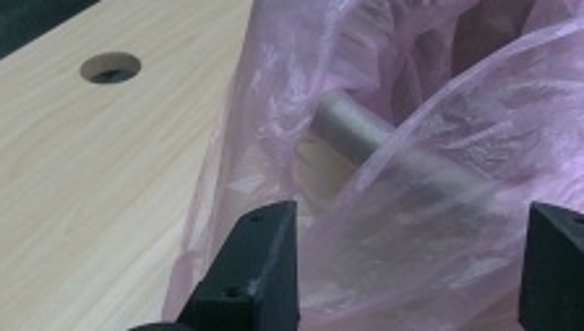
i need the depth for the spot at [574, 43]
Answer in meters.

0.130

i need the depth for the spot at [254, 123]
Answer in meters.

0.143

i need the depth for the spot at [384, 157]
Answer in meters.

0.121

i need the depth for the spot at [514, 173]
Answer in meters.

0.109

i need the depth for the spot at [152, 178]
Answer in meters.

0.407

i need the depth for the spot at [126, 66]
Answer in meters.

0.509

